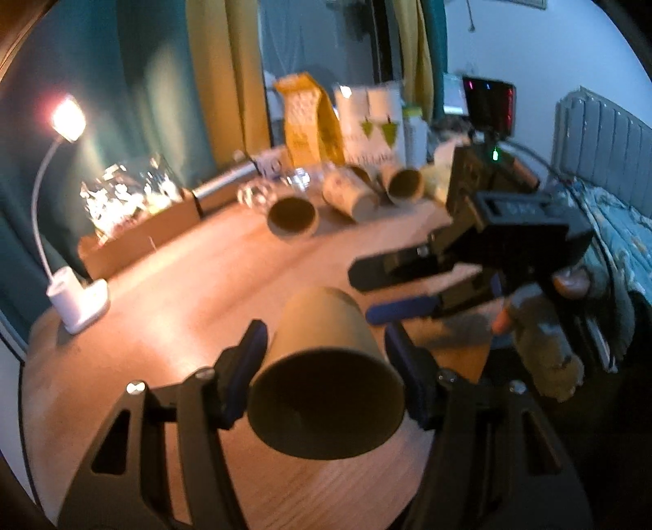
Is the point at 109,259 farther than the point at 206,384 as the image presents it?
Yes

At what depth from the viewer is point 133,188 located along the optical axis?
373mm

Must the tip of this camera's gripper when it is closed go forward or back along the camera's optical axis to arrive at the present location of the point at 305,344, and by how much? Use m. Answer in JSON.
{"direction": "back", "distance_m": 0.052}

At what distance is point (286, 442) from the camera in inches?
3.22

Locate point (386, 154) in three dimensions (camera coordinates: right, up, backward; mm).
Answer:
(137, 245, -506)

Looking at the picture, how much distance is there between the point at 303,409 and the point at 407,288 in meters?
0.201

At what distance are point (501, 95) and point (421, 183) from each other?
1.871 meters

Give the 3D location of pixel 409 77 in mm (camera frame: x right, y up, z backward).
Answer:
(423, 935, -934)

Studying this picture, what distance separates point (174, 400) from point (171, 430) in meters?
0.154

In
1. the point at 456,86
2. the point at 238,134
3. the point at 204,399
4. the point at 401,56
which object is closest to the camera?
the point at 204,399

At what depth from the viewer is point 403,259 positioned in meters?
0.120

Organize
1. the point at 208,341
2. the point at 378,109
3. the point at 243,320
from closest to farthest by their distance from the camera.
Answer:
the point at 208,341, the point at 243,320, the point at 378,109

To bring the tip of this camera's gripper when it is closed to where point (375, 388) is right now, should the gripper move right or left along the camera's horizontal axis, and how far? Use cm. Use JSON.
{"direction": "right", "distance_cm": 2.2}

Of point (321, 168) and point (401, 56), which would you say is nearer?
point (321, 168)

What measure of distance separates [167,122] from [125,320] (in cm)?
38.6

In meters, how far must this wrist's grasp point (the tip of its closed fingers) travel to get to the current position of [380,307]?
0.082

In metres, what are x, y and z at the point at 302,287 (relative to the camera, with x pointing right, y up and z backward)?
(-0.026, -0.026, -0.285)

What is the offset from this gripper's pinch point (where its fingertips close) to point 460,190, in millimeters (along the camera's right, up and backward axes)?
(114, 97, -51)

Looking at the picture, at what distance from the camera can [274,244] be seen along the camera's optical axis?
1.211 feet

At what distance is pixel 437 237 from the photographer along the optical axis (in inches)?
4.42

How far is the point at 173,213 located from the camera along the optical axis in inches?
16.09

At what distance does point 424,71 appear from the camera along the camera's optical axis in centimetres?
91.8

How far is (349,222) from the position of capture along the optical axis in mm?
401

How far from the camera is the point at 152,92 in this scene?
318mm

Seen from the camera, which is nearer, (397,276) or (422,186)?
(397,276)

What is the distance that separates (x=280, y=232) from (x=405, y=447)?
0.327 meters

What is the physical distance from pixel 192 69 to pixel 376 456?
2.039 ft
